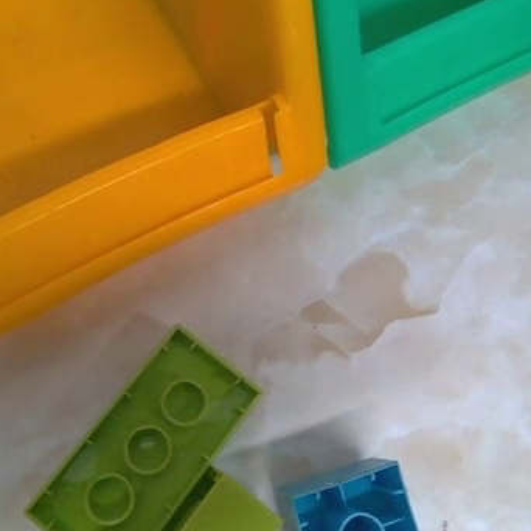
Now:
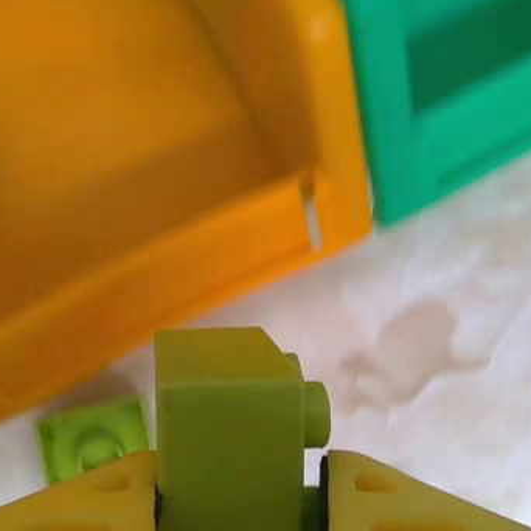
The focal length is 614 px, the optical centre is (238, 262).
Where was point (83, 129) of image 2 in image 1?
[47, 92]
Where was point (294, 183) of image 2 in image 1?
[256, 111]
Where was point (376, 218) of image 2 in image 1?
[329, 159]
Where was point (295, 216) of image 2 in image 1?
[259, 142]
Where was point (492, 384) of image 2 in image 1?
[443, 328]
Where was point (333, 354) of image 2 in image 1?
[294, 302]
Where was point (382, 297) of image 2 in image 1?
[336, 249]
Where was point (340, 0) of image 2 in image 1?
out of view
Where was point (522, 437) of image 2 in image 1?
[474, 378]
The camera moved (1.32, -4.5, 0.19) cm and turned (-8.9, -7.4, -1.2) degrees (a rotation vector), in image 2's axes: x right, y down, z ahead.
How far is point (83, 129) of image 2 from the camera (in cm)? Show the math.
In image 1: (47, 92)
Lens distortion: small
Corrected for the turn = (47, 92) rotated by (8.9, 7.4, 1.2) degrees = (128, -12)
Parallax in y = -12 − 129 = -141 px
Pixels from centre = -12 − 262 = -274 px
Depth = (focal length × move down − pixels from centre × move ahead) ÷ parallax = (614 × (-4.5) − (-274) × 0.19) ÷ (-141) = (-2763 − (-52.06)) ÷ (-141) = -2710.94 ÷ (-141) = 19.2 cm
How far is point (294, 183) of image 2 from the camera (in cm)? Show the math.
In image 1: (256, 111)
Lens distortion: small
Corrected for the turn = (256, 111) rotated by (8.9, 7.4, 1.2) degrees = (344, 3)
Parallax in y = 3 − 183 = -180 px
Pixels from centre = 3 − 262 = -259 px
Depth = (focal length × move down − pixels from centre × move ahead) ÷ parallax = (614 × (-4.5) − (-259) × 0.19) ÷ (-180) = (-2763 − (-49.21)) ÷ (-180) = -2713.79 ÷ (-180) = 15.1 cm
